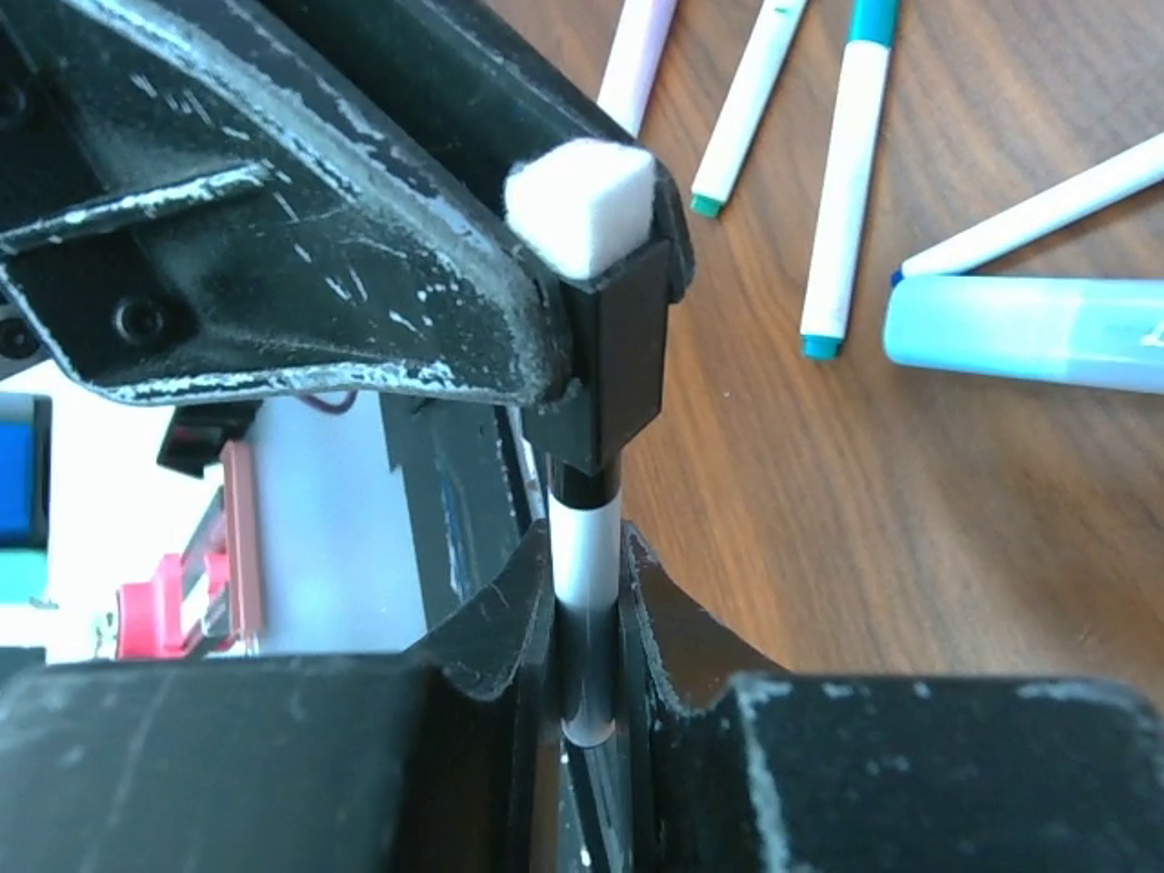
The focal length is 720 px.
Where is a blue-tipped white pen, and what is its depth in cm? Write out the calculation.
Pixel: (839, 173)
Endpoints: (824, 174), (869, 182)
Span in the image = sqrt((869 - 824)**2 + (182 - 174)**2) = 46 px
Real span ~ 1.3 cm
Depth = focal length * real span / span in the image = 720 * 1.3 / 46 = 20.3 cm
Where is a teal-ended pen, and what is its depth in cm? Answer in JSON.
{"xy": [750, 110], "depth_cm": 24.4}
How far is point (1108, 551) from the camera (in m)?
0.164
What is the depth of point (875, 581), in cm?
21.0
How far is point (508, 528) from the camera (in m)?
0.365
